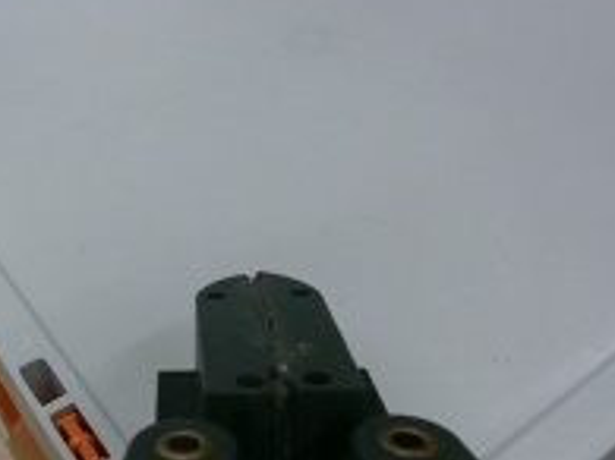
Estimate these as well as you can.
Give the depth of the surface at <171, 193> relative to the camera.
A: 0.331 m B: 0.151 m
B
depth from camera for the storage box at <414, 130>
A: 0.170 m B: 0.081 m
A
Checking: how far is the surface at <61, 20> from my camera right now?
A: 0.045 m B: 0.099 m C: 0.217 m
C
